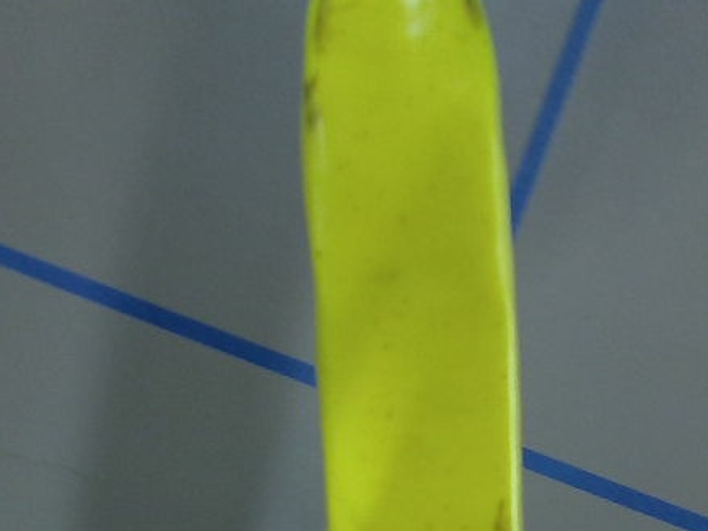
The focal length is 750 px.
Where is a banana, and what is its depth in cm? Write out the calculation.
Pixel: (401, 109)
Edges: (319, 384), (515, 371)
Size in the image = sqrt((515 - 319)**2 + (384 - 371)**2) = 196 px
Actual size ~ 3.6 cm
Depth = focal length * actual size / size in the image = 750 * 3.6 / 196 = 13.8 cm
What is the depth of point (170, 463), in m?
0.386
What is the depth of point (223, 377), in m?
0.380
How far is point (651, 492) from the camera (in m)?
0.381
